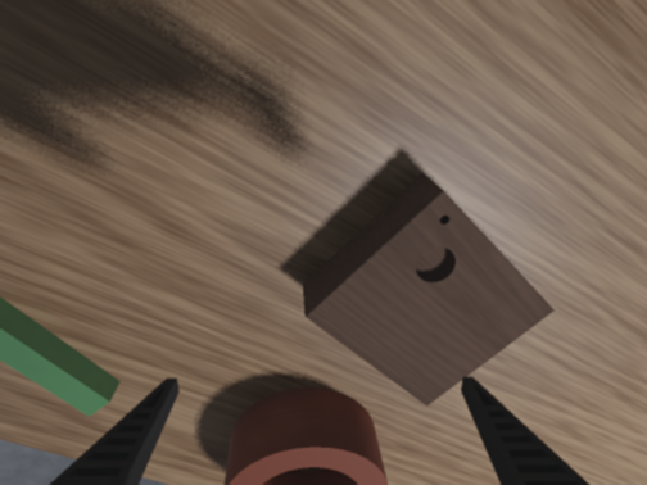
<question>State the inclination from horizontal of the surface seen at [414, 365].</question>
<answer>Approx. 0°.</answer>
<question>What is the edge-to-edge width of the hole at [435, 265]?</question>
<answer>Approx. 2 cm.</answer>
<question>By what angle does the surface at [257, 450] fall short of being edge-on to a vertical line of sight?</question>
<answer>Approx. 0°.</answer>
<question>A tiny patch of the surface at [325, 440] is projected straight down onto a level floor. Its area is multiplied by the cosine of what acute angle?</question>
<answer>Approx. 89°.</answer>
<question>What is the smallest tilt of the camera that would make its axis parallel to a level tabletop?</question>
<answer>Approx. 64°.</answer>
